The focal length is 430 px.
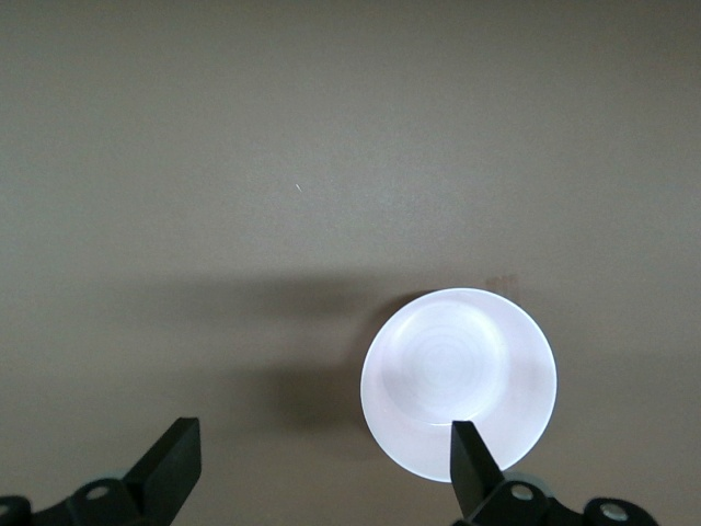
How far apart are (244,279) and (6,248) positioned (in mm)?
160

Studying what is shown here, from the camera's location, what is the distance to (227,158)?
0.932ft

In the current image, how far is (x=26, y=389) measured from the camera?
11.30 inches

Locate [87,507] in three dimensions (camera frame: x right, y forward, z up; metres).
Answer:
(-0.061, 0.097, -0.055)

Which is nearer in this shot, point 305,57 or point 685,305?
point 305,57

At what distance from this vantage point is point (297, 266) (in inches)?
11.43

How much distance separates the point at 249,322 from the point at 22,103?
0.206 meters

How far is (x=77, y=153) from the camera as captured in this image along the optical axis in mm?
280

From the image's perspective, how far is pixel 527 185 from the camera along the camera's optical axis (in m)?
0.294

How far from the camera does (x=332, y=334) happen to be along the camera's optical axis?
0.965 ft

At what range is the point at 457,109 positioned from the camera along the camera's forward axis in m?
0.289

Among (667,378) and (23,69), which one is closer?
(23,69)

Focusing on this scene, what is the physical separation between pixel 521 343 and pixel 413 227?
0.104m

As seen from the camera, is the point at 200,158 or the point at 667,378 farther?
the point at 667,378

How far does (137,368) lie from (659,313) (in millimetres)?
371

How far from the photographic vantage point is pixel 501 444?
0.274 meters

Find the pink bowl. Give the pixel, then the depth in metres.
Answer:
(458, 384), 0.299 metres

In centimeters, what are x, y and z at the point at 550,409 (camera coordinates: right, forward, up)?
(12.0, 25.8, -8.7)
